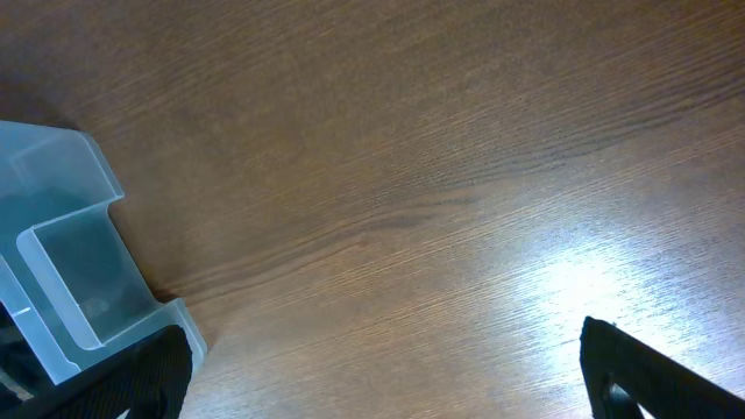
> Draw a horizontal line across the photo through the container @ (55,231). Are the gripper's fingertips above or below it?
below
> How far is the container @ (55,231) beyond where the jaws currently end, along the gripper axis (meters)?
about 0.166 m
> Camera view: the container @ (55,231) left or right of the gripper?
left
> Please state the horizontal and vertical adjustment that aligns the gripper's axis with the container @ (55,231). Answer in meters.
0.229 m left, 0.057 m down
